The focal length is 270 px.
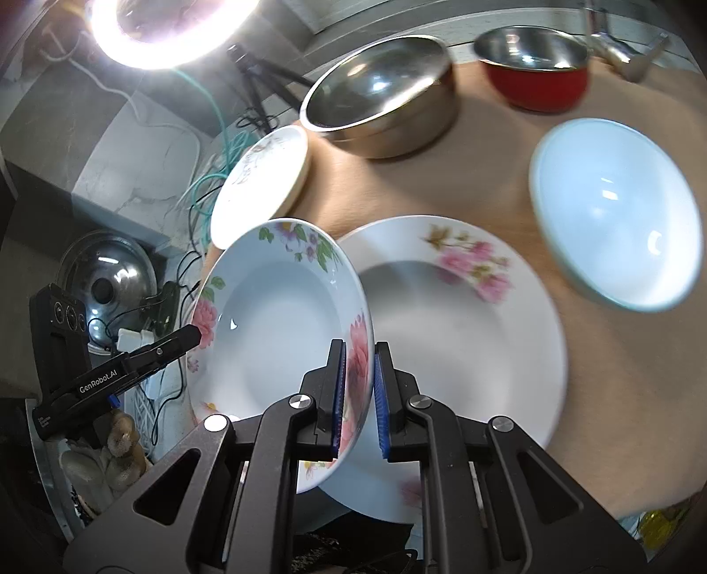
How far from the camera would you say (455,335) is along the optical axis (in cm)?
15.1

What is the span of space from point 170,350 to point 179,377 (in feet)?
1.077

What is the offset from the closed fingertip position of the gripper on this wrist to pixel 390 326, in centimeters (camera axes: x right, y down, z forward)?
(2.3, -0.5, 5.2)

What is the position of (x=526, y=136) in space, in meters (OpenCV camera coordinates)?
(0.137, -0.114, 0.163)

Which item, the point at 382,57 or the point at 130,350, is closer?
the point at 382,57

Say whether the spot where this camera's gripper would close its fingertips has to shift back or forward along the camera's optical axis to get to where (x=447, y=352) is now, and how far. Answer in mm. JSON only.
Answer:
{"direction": "forward", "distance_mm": 23}

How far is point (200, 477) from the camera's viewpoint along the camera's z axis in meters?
0.044

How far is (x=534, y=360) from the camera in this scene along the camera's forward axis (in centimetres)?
11.1

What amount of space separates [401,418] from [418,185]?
18.1 cm

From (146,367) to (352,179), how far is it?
0.780 ft

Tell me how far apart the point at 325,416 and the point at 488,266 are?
11.8cm

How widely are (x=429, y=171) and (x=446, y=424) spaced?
0.192 metres

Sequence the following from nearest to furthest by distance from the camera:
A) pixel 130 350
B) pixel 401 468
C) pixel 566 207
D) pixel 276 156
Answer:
pixel 566 207 < pixel 401 468 < pixel 276 156 < pixel 130 350

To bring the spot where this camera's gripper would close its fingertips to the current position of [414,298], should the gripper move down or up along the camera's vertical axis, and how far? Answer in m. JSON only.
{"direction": "up", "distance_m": 0.024}

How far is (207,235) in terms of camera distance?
474 mm

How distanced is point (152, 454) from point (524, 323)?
755 millimetres

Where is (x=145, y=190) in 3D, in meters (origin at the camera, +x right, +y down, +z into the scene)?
(-0.457, -0.196, 0.442)

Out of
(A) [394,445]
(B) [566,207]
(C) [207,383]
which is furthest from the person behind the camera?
(C) [207,383]

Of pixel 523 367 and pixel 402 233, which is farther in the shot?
pixel 402 233

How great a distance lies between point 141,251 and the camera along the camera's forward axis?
20.76 inches

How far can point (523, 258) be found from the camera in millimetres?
149

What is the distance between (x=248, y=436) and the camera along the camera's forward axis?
0.215ft

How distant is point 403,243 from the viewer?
0.174 m

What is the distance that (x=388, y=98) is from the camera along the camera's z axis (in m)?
0.222

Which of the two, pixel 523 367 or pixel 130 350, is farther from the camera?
pixel 130 350

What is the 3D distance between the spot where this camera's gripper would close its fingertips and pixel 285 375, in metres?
0.066

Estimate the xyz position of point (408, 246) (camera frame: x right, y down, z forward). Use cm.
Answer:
(3.4, -2.2, 17.2)
